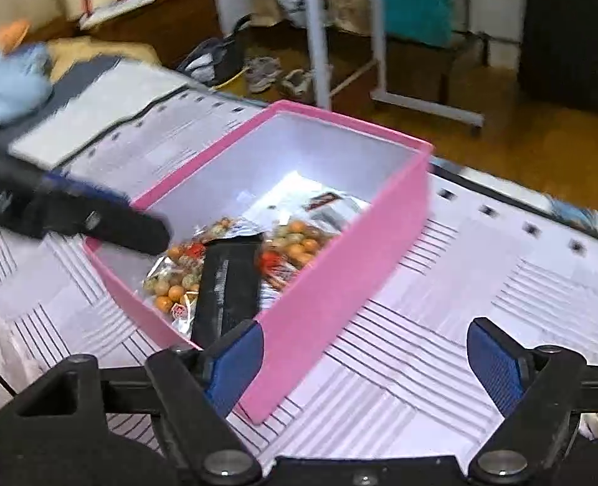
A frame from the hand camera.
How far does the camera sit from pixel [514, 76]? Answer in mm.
1531 mm

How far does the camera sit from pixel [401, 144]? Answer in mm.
441 mm

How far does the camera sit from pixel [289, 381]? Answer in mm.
371 mm

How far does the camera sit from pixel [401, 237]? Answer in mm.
436 mm

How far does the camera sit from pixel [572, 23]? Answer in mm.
1138 mm

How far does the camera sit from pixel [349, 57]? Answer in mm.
1644 mm

